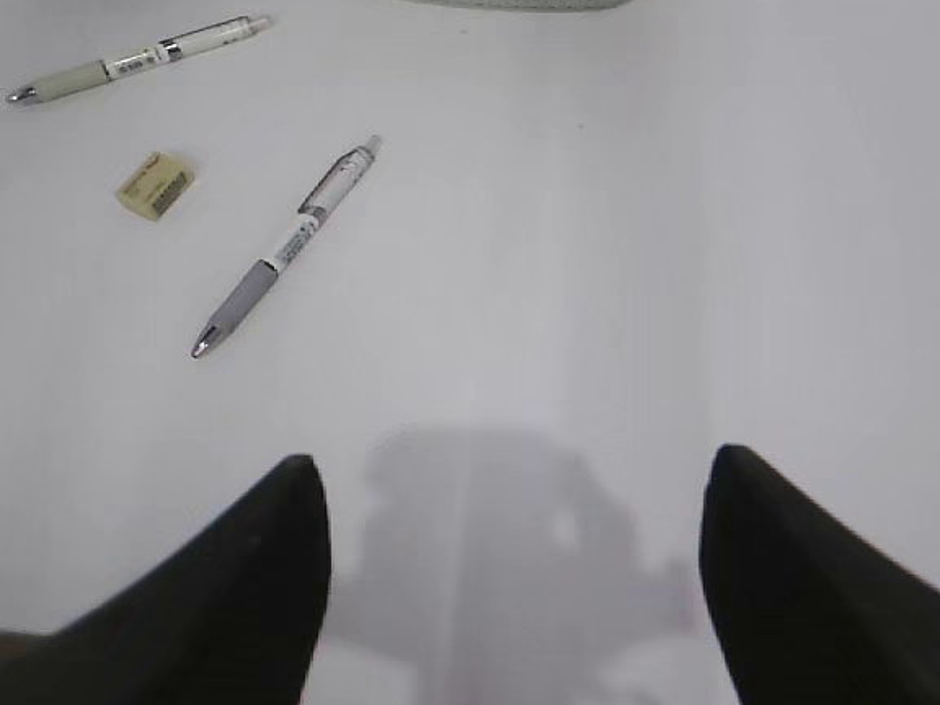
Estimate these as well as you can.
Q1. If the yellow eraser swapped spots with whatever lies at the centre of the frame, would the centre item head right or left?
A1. left

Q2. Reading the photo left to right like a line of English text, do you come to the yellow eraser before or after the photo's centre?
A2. before

